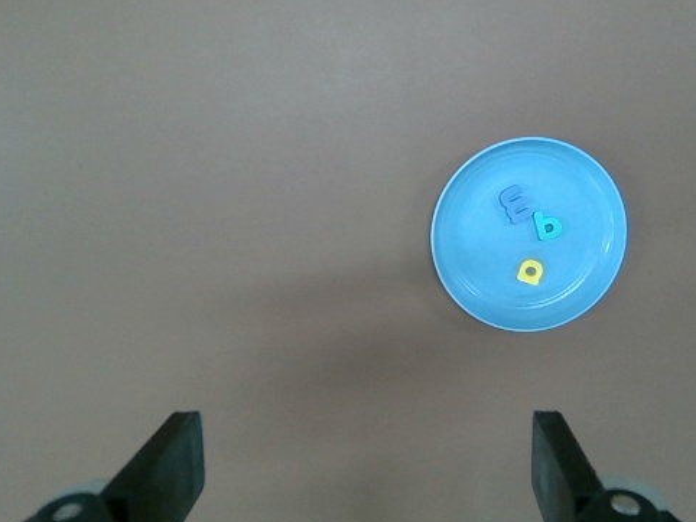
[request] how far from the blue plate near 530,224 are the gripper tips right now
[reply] 43.7cm
